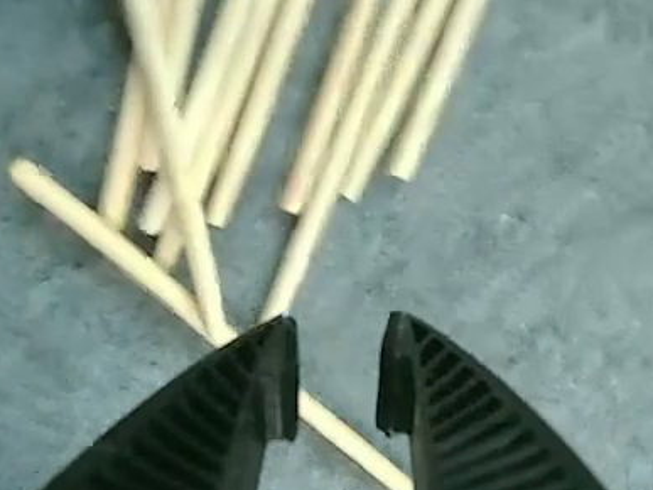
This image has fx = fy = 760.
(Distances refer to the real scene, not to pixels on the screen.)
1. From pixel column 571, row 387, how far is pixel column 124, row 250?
126mm
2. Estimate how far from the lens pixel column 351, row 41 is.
177mm
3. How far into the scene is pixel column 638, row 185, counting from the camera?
202mm
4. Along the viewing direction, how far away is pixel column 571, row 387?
212mm
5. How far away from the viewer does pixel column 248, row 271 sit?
186mm
